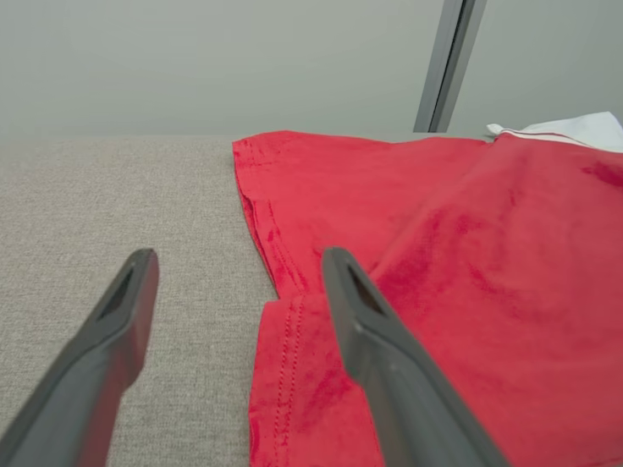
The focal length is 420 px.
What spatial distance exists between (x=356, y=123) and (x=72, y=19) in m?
0.491

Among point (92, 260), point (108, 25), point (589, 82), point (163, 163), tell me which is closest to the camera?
point (92, 260)

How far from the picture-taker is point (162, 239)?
262 mm

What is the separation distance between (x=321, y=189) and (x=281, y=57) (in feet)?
1.390

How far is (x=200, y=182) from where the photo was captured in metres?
0.328

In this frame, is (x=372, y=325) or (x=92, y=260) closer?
(x=372, y=325)

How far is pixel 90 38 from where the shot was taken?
601 millimetres

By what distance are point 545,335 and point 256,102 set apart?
1.926ft

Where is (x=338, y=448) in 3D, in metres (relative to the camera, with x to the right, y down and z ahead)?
(0.010, 0.085, 0.166)

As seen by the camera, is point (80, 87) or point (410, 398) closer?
point (410, 398)

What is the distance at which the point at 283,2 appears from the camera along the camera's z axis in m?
0.617

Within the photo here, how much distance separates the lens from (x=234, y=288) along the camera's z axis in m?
0.232

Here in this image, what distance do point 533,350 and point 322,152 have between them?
221mm

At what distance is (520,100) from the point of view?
2.540 ft

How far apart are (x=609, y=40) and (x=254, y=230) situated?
760 mm

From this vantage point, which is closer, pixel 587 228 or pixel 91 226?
pixel 91 226

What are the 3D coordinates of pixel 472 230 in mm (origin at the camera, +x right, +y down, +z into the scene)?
(96, -2, 265)

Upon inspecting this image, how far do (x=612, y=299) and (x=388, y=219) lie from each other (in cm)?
13.0

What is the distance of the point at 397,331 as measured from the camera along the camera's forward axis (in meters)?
0.080

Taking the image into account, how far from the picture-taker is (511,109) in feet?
2.572

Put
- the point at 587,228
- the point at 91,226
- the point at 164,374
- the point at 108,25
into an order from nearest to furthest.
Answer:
1. the point at 164,374
2. the point at 91,226
3. the point at 587,228
4. the point at 108,25

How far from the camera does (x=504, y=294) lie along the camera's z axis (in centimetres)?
24.1

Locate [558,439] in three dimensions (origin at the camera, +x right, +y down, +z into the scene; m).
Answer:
(0.097, 0.082, 0.175)
